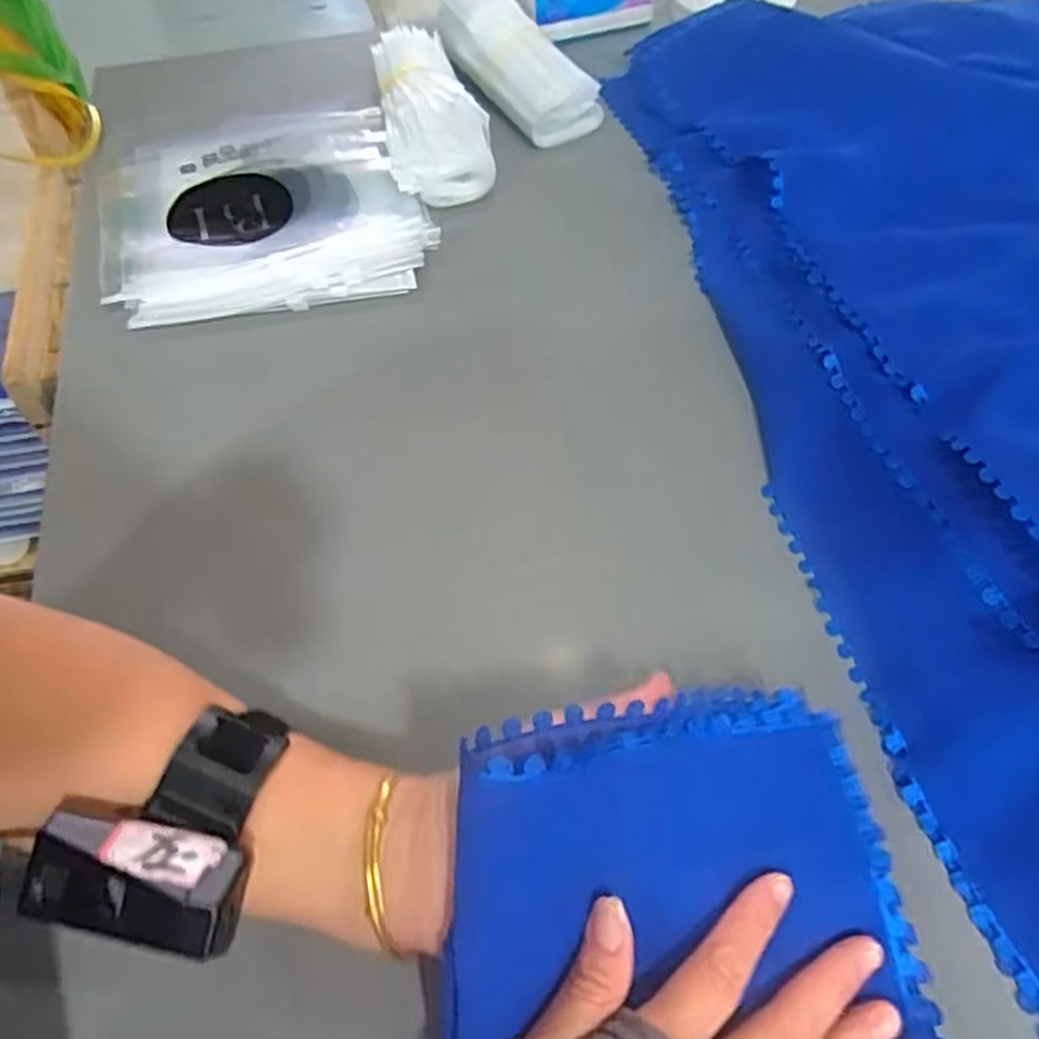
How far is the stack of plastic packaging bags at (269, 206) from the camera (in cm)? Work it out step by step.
Edge pixels: (100, 270), (439, 229)
Physical span ≈ 27.3 cm
Apparent span = √((439 − 100)² + (270 − 229)²) = 341 px
Focal length ≈ 820 px
Depth = focal length × physical span ÷ apparent span = 820 × 27.3 ÷ 341 = 65.6 cm
